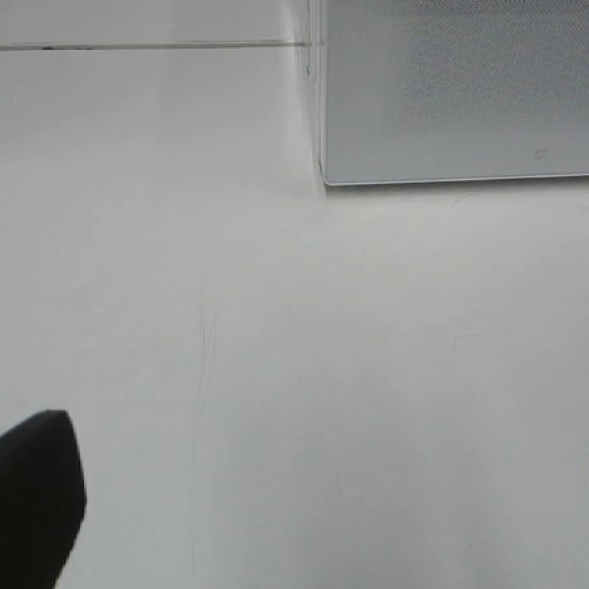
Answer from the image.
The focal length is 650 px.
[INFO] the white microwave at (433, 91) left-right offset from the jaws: right by 7.2 centimetres
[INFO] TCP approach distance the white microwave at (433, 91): 39.2 centimetres
